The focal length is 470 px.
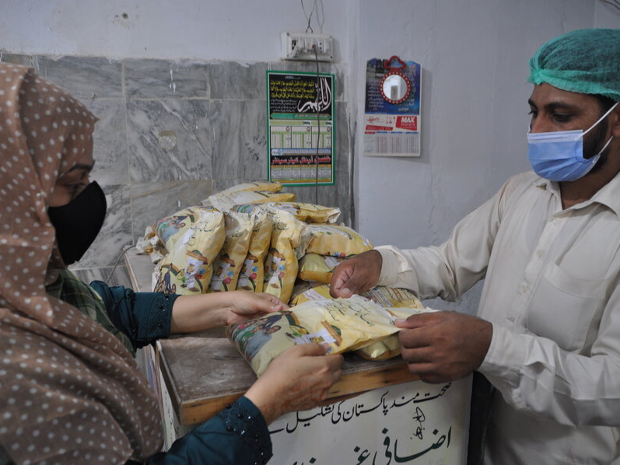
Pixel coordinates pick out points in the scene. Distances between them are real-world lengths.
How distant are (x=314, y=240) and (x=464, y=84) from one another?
1.93m

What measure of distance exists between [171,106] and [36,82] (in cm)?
184

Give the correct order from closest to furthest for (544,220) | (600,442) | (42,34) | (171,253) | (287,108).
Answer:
(600,442), (544,220), (171,253), (42,34), (287,108)

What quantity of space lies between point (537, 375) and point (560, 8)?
329cm

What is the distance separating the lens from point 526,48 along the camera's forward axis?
3271 mm

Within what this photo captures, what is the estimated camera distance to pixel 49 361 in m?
0.70

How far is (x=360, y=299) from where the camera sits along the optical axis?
1234 mm

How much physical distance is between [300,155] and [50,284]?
2055mm

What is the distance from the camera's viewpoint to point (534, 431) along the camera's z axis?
121cm

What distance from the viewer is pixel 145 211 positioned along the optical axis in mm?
2579

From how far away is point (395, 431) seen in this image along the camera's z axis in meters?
1.14

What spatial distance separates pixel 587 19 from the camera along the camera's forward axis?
345 cm

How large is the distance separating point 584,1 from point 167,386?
3904 mm

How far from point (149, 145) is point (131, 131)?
0.11 meters

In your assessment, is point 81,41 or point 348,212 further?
point 348,212

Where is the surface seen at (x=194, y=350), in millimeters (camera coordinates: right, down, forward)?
(-288, 293, 1163)

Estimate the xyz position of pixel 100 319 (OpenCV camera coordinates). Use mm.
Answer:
(-462, 193, 1032)

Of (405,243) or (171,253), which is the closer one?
(171,253)

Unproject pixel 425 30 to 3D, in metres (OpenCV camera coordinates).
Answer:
(0.72, -1.26, 2.92)

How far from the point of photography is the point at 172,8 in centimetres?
247

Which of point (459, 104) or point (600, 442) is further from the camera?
point (459, 104)

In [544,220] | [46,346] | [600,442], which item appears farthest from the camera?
[544,220]

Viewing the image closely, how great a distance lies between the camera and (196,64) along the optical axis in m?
2.54
